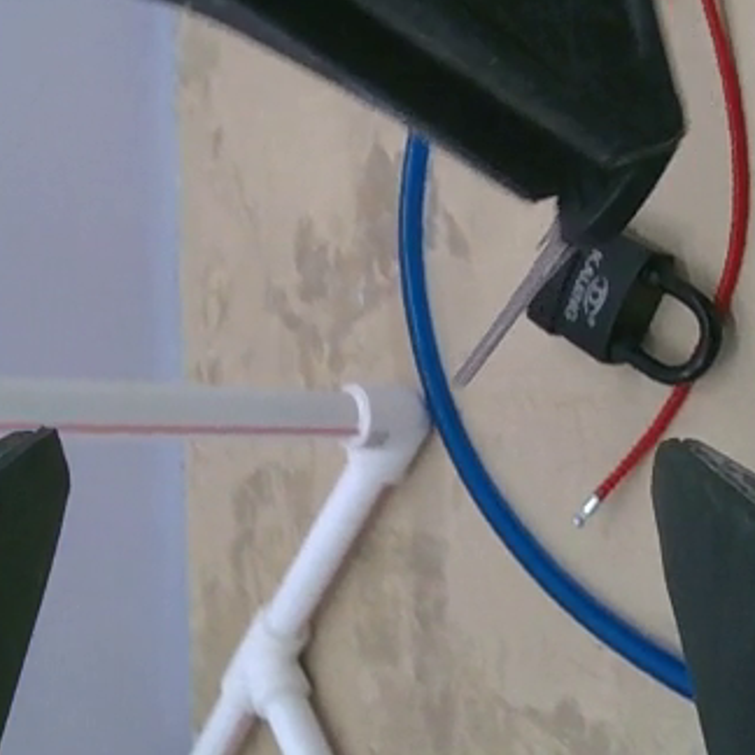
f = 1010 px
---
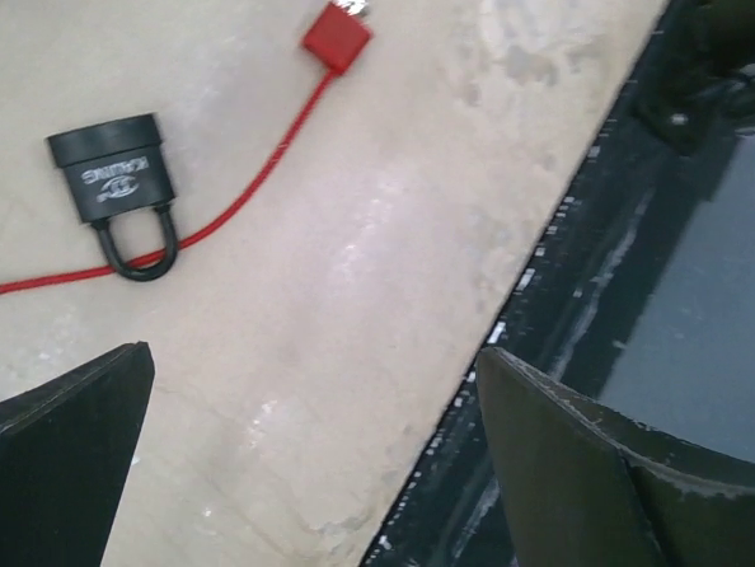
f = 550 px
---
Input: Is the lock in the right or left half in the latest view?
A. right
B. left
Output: B
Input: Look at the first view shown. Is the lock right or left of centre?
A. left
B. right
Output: B
